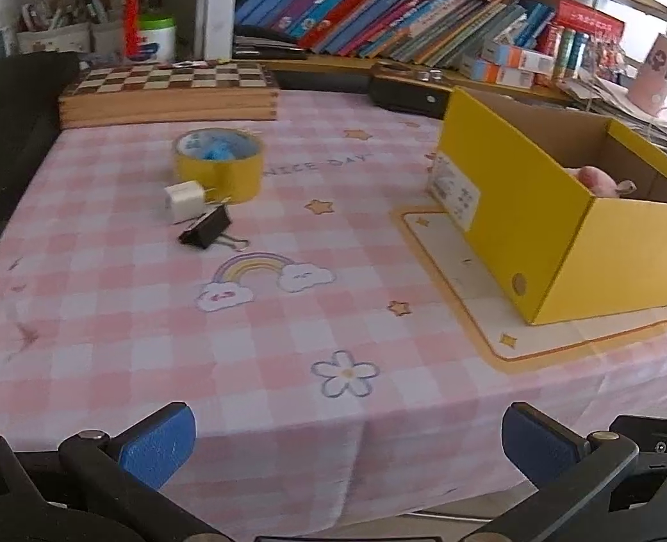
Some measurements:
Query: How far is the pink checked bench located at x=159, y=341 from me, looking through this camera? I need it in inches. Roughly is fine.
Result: About 11 in
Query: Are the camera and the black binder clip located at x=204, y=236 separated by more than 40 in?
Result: No
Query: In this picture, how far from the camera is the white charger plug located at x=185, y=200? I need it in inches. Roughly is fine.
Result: About 15 in
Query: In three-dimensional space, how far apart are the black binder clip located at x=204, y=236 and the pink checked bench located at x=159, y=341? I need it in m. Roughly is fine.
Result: About 0.11 m
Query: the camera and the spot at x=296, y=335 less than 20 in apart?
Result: Yes
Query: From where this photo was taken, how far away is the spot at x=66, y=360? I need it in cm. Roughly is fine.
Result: About 26 cm
